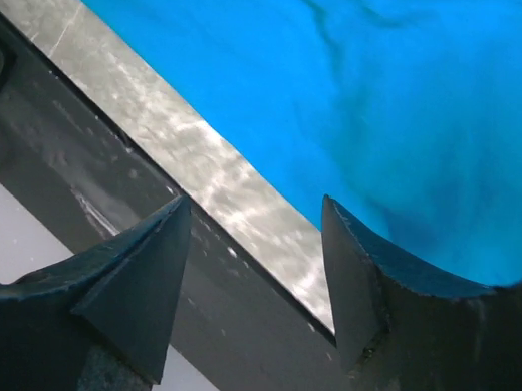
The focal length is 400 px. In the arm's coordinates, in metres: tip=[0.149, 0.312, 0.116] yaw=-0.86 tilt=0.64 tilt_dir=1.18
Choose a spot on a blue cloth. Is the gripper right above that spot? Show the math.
Blue cloth: at (387, 63)
Going straight down, the gripper lands at: (311, 143)
Error right in the image ≈ 0.040 m
Error up in the image ≈ 0.047 m
Image right, in the arm's axes = (cos(yaw), sin(yaw)) = (cos(-0.86), sin(-0.86)) = (0.652, -0.758)
Image up, in the arm's axes = (-sin(yaw), cos(yaw)) = (0.758, 0.652)
Move = error right · image right + error up · image up = 0.040 · (0.652, -0.758) + 0.047 · (0.758, 0.652) = (0.062, 0.000) m
Goal = tip + move = (0.149, 0.312) + (0.062, 0.000) = (0.211, 0.312) m
Length of the move = √(0.062² + 0.000²) = 0.062 m
Lined up (within 0.02 m)? 0.062 ≥ 0.02, so no
